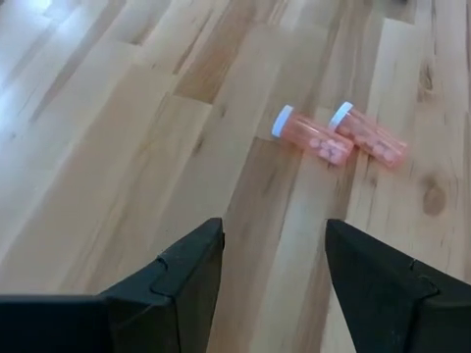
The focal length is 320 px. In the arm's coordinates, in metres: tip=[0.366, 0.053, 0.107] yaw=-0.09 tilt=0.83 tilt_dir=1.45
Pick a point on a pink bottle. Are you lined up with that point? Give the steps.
Pink bottle: pixel (295, 128)
Where the gripper would land, going straight down: (261, 289)
Offset right in the picture ≈ 0.029 m
Offset up in the picture ≈ 0.123 m
Picture right, in the arm's axes = (cos(yaw), sin(yaw)) = (cos(-0.09), sin(-0.09)) = (0.996, -0.090)
Picture up, in the arm's axes = (-sin(yaw), cos(yaw)) = (0.090, 0.996)
Move = offset right × picture right + offset up × picture up = 0.029 × (0.996, -0.090) + 0.123 × (0.090, 0.996) = (0.040, 0.120) m
New position = tip + move = (0.366, 0.053) + (0.040, 0.120) = (0.406, 0.173) m
Distance to move = √(0.040² + 0.120²) = 0.126 m
Lined up (within 0.02 m)? 0.126 ≥ 0.02, so no
